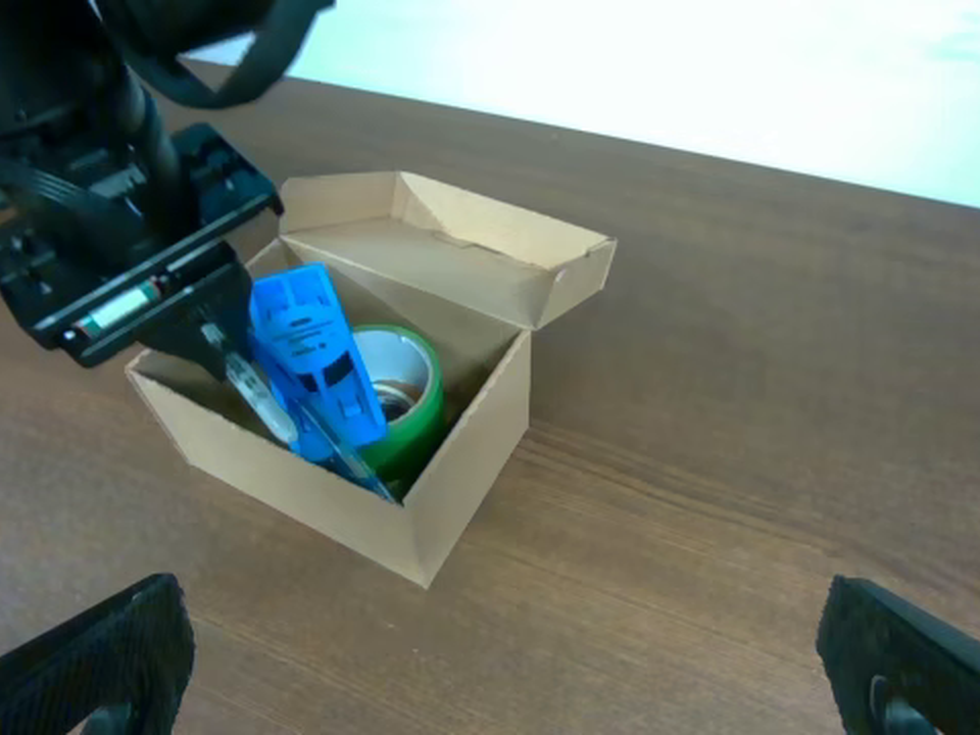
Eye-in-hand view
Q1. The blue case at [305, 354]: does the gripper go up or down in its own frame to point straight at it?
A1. down

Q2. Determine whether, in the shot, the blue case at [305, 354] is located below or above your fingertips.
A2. above

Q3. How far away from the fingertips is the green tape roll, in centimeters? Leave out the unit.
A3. 34.6

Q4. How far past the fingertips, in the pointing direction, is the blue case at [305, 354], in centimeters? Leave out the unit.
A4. 27.5

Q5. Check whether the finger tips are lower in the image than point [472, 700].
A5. no

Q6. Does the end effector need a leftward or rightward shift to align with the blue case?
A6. left

